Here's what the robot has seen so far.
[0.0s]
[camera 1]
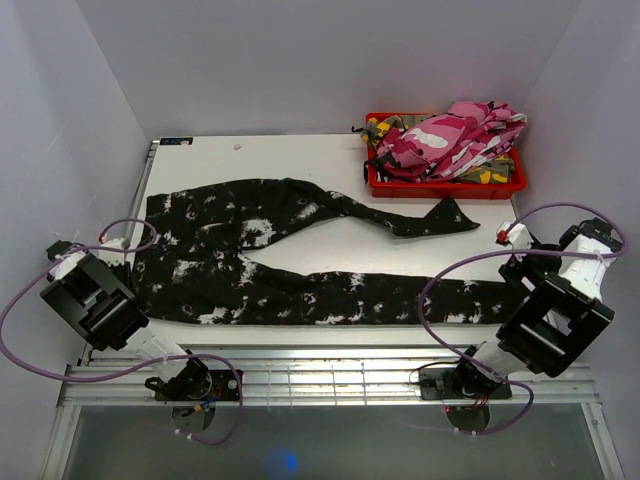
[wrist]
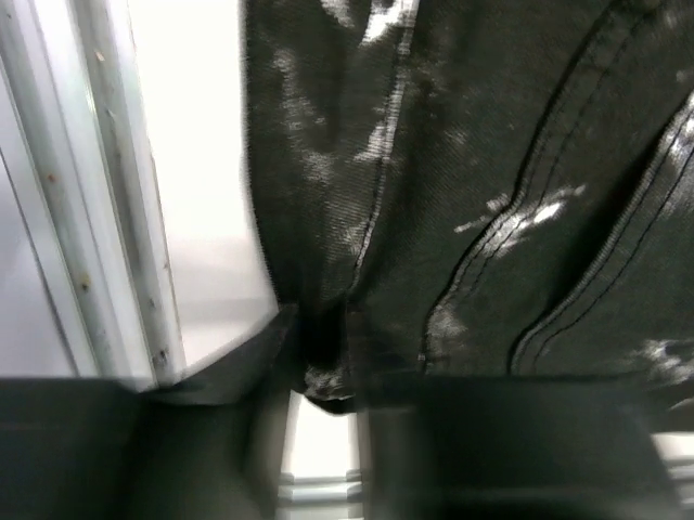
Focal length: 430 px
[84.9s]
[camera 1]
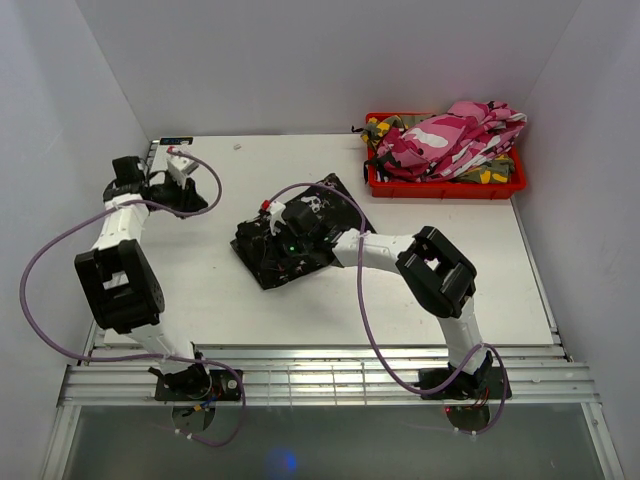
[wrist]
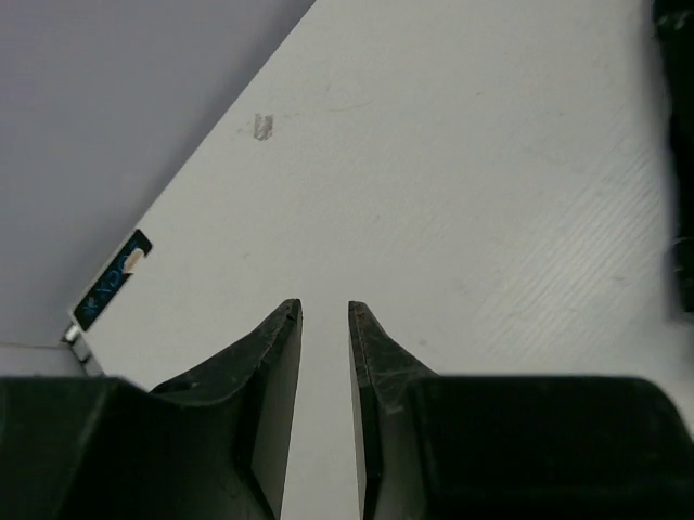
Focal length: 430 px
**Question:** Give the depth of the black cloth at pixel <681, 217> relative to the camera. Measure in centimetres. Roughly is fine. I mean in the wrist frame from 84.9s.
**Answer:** 24

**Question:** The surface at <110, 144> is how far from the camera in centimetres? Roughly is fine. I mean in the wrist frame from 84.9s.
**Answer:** 36

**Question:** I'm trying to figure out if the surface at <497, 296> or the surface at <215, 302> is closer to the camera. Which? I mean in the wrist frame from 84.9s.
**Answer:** surface at <497, 296>

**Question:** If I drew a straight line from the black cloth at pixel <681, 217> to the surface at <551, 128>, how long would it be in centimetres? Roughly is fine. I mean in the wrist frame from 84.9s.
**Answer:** 9

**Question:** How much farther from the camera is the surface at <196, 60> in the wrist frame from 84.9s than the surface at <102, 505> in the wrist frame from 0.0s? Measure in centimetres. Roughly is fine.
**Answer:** 34

